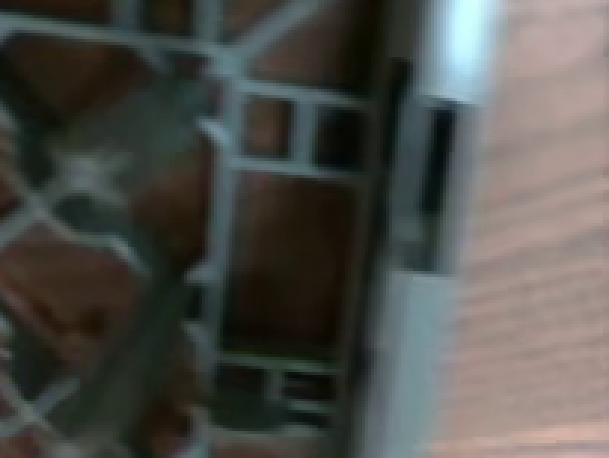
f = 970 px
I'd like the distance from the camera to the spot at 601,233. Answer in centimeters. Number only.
26.0
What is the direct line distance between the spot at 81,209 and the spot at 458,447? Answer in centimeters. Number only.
12.4
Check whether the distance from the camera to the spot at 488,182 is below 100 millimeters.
no
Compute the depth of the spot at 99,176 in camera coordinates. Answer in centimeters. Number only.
26.4
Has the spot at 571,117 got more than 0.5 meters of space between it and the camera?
no
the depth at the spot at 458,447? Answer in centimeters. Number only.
28.4
